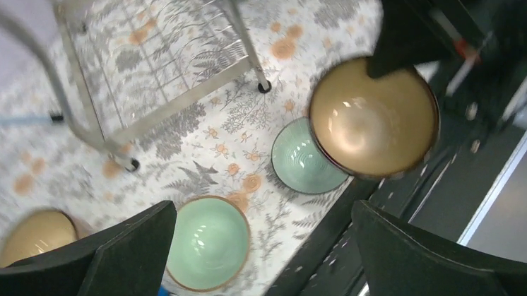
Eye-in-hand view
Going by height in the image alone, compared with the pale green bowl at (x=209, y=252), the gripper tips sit higher.
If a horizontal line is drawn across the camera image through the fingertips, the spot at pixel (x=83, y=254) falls below it.
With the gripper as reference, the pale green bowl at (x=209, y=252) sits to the left.
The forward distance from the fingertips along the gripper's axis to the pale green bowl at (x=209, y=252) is 10.3 centimetres.
